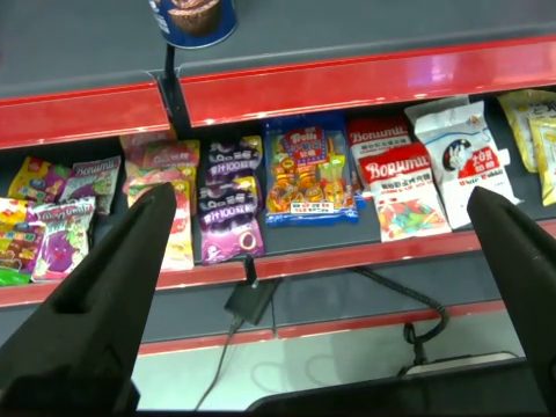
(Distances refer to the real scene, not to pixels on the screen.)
The straight-line distance between the point at (235, 378) and the point at (390, 55) is 1.04 m.
The distance of the point at (167, 99) from the point at (349, 59) is about 0.15 m.
Relative to the camera, the point at (167, 99) sits at a depth of 0.31 m.
Between the point at (235, 378) and the point at (497, 389), the more distant from the lens is the point at (235, 378).
Comparing the point at (349, 59) with the point at (218, 358), the nearer to the camera is the point at (349, 59).
